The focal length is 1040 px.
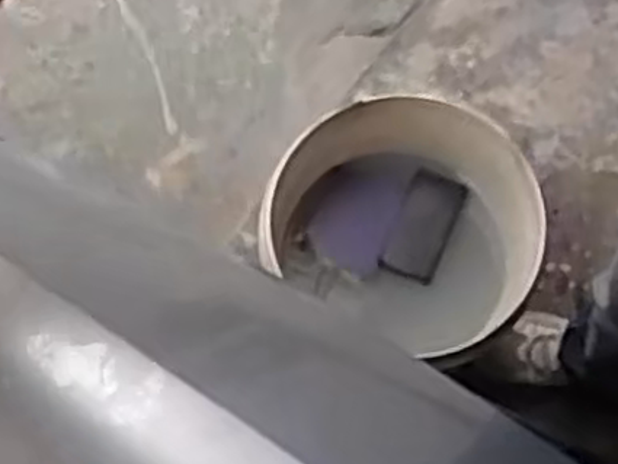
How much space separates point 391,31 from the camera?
1.602 meters

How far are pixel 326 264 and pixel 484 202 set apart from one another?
198mm

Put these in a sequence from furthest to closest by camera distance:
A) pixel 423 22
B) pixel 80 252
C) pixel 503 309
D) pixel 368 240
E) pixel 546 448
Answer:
pixel 423 22 → pixel 80 252 → pixel 368 240 → pixel 503 309 → pixel 546 448

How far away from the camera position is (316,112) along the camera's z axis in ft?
5.148

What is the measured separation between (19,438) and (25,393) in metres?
0.021

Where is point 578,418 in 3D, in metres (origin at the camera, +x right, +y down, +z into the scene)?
(0.362, 0.251, 1.400)

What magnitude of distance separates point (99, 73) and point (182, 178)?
0.620 ft

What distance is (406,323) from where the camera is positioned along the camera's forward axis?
1223mm

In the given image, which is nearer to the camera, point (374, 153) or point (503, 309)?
point (503, 309)

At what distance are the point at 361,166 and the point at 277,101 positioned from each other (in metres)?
0.274

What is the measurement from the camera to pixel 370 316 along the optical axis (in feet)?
3.993

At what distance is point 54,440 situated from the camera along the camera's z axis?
37.0 centimetres

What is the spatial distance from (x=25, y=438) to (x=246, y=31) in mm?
1194

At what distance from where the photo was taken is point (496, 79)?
5.117 feet

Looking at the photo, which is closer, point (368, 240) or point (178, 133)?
point (368, 240)

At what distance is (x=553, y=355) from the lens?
4.518 feet

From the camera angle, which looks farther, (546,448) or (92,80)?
(92,80)

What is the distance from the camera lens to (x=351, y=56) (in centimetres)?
159.0

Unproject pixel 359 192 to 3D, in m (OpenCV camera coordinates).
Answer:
(0.063, -0.048, 1.302)

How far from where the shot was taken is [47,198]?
56.16 inches

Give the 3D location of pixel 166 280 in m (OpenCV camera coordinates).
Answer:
(-0.197, 0.066, 1.432)

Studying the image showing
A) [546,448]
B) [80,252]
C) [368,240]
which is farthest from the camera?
[80,252]

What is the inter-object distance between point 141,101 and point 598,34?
69.0 cm
